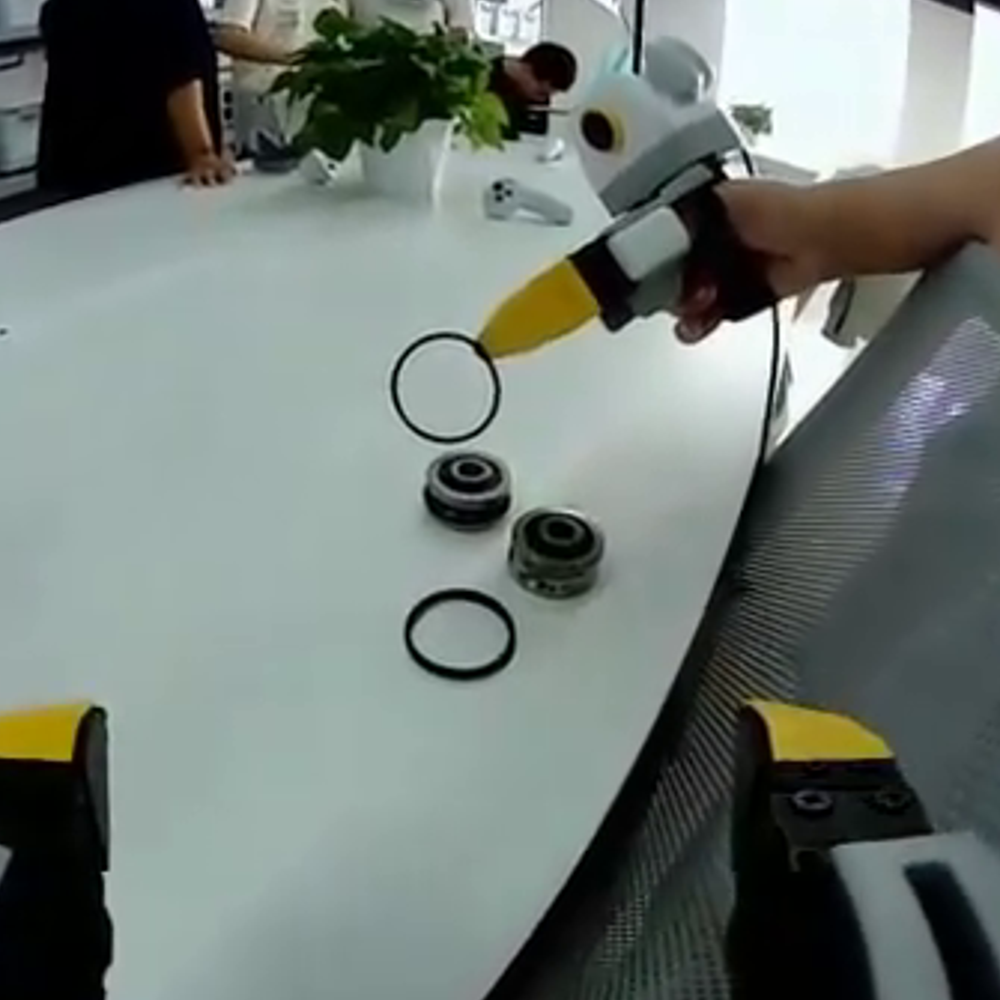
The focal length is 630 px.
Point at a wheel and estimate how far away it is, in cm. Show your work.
Position in the image: (470, 491)
Edges: (425, 491), (511, 491)
Apparent size = 511 - 425 = 86 px
Physical size ≈ 4.1 cm
Distance from the camera = focal length · physical size / apparent size = 630 · 4.1 / 86 = 30.0 cm
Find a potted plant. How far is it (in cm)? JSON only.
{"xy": [398, 94], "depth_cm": 80.4}
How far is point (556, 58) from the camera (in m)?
2.060
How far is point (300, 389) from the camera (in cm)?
40.5
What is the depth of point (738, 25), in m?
4.103
